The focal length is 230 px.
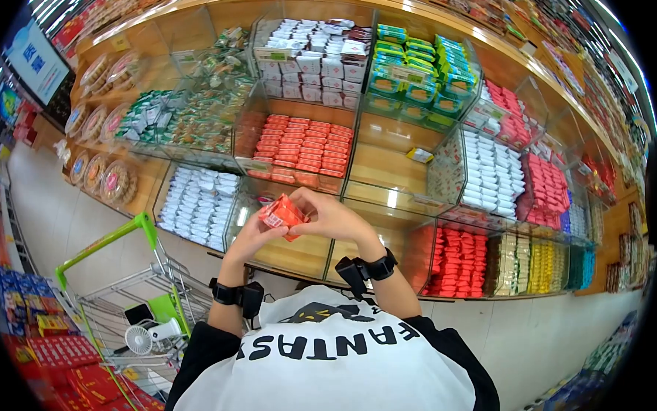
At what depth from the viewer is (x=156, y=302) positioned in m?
0.542

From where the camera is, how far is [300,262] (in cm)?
76.8

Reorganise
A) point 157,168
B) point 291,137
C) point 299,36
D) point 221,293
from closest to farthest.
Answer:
point 221,293, point 299,36, point 291,137, point 157,168

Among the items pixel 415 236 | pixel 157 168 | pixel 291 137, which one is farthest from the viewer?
pixel 157 168

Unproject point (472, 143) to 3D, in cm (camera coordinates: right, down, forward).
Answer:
(42.0, -17.2, 54.5)

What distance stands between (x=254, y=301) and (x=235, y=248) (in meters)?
0.101

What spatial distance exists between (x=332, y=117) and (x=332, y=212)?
1.522 ft

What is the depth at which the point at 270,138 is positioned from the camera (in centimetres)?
66.6

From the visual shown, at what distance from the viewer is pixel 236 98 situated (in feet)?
1.731

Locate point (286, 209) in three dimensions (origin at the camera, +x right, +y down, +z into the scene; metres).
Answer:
(-0.067, 0.007, 0.359)

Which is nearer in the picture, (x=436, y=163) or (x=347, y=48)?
(x=347, y=48)

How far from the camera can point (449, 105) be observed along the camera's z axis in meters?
0.517

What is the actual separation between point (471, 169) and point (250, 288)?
0.598 meters

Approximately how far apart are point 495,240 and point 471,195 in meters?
0.314

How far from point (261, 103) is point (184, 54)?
303 millimetres

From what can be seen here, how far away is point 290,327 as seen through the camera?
0.257 metres

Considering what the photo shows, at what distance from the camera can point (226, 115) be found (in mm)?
511

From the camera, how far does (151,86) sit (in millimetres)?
642

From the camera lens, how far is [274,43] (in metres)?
0.477

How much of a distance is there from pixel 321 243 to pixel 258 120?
45.8cm

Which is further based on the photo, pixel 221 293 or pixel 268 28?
pixel 268 28

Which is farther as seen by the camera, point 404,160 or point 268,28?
point 404,160

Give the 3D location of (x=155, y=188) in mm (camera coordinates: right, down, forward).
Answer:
(-793, -67, 816)
